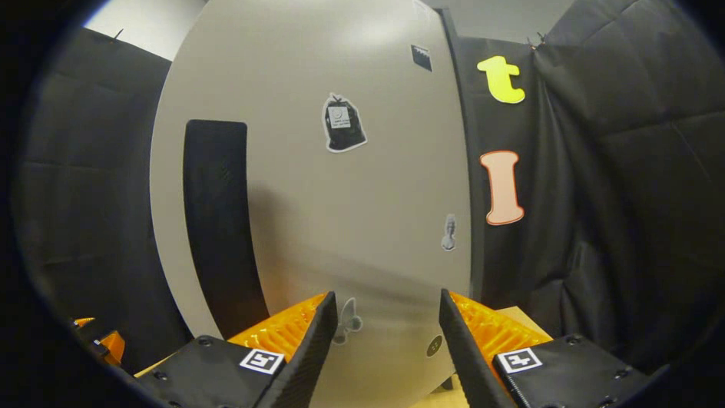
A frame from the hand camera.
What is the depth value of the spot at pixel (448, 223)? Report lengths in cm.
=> ~28.5 centimetres
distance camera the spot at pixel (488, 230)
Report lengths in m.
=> ~0.835 metres
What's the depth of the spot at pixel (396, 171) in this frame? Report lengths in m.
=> ~0.233 metres
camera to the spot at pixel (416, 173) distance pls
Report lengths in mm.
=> ~251 millimetres
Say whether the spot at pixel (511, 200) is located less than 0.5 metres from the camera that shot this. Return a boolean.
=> False
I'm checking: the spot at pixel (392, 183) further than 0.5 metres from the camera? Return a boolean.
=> False
